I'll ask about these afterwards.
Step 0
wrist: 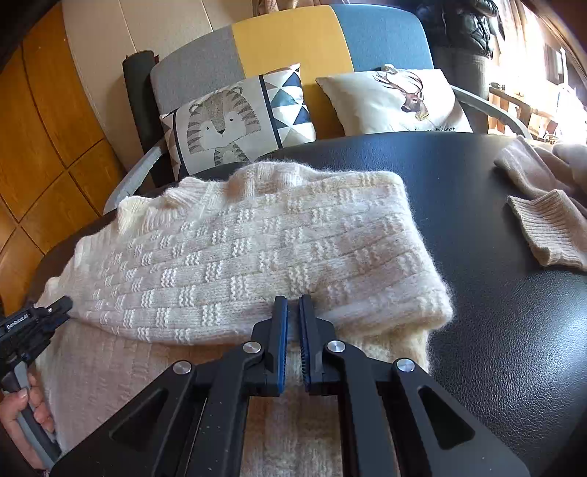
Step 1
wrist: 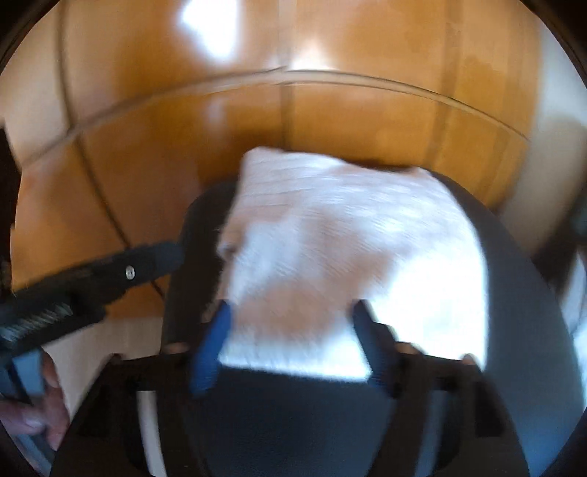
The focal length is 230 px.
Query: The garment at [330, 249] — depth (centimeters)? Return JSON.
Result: {"value_cm": 15.0}
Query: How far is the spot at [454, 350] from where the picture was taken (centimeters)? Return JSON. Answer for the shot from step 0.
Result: {"value_cm": 9.3}
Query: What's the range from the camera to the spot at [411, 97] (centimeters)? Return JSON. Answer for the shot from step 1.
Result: {"value_cm": 32.4}
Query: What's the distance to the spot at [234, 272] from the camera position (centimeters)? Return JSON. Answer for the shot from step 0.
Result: {"value_cm": 13.7}
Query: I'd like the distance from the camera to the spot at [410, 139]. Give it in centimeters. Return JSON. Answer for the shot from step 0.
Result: {"value_cm": 25.6}
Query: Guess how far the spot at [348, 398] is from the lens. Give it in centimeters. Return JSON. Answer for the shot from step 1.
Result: {"value_cm": 14.8}
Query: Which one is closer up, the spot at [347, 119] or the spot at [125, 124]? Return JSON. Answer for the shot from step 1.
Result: {"value": "spot at [125, 124]"}
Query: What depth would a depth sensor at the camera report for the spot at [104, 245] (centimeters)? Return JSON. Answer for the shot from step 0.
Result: {"value_cm": 21.9}
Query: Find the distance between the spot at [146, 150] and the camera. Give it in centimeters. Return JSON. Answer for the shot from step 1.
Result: {"value_cm": 27.7}
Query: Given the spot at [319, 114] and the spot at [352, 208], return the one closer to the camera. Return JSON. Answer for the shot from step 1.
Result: {"value": "spot at [352, 208]"}
